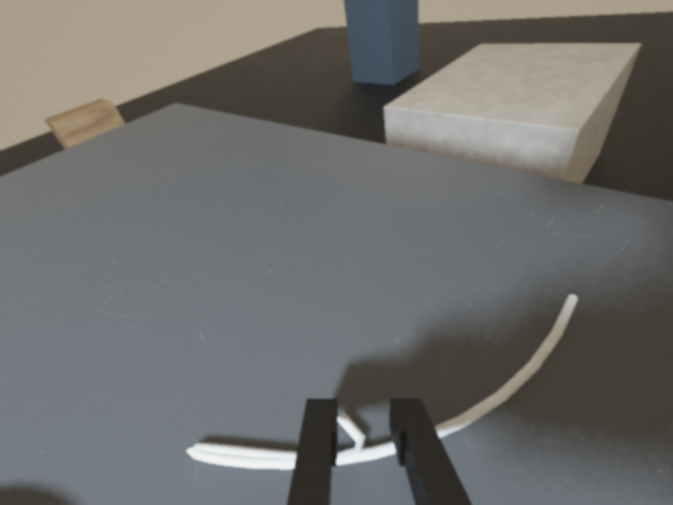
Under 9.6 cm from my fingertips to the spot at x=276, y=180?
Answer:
No
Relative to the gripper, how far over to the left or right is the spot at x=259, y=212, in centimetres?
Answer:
Left 7.7 cm
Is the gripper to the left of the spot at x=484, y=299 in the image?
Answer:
Yes
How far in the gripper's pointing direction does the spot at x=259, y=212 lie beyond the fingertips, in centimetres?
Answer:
15.2 cm
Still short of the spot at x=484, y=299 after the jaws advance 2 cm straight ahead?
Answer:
Yes
